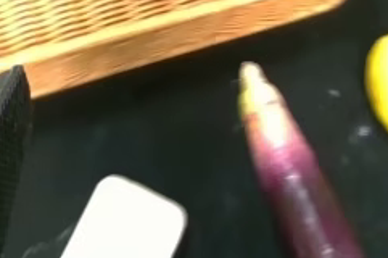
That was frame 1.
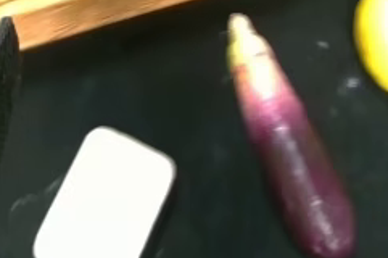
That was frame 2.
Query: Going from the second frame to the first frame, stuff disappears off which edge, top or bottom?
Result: bottom
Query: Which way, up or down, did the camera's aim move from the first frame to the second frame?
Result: down
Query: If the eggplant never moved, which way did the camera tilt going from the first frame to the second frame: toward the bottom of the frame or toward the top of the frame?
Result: toward the bottom of the frame
